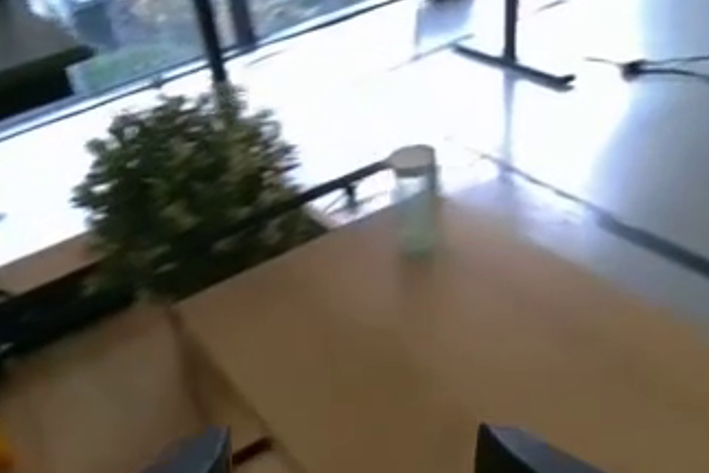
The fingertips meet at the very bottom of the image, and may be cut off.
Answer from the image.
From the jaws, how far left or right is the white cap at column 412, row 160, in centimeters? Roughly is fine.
5 centimeters to the right
